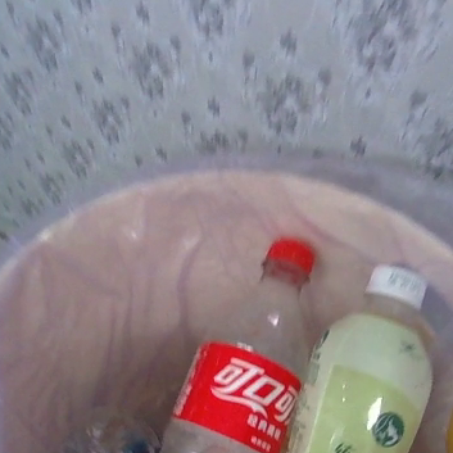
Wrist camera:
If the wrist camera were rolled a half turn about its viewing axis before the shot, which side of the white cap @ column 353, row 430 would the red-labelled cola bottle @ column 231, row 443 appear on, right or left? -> right
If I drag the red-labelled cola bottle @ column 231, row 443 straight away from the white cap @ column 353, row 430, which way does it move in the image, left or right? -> left
